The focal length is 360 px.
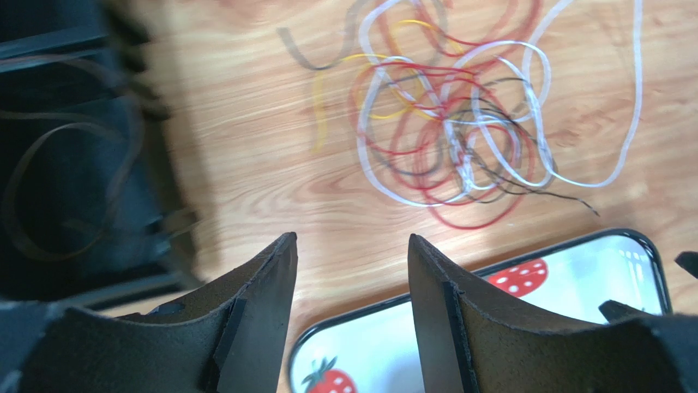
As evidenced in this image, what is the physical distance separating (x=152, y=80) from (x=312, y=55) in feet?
0.446

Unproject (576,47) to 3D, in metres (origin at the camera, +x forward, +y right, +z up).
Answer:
(0.322, 0.204, 0.140)

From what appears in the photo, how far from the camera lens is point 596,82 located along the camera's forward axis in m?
0.325

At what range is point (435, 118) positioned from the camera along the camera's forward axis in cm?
31.4

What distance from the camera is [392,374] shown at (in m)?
0.323

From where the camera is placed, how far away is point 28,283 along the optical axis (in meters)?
0.246

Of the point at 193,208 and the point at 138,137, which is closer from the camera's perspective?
the point at 138,137

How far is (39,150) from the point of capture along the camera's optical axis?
0.934ft

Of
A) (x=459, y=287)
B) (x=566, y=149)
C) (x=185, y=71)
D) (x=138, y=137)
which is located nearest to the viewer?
(x=459, y=287)

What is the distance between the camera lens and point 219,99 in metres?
0.300

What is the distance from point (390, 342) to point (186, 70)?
297 mm

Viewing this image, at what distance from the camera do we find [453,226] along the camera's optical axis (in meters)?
0.322

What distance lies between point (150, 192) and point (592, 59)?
0.385m

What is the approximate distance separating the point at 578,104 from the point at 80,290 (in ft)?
1.501

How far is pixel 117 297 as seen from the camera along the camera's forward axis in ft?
0.865

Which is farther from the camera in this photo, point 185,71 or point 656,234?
point 656,234

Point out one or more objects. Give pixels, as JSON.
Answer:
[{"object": "cables", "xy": [458, 123]}]

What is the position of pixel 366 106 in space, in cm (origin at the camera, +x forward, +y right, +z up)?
(31.0, 1.1, 8.1)
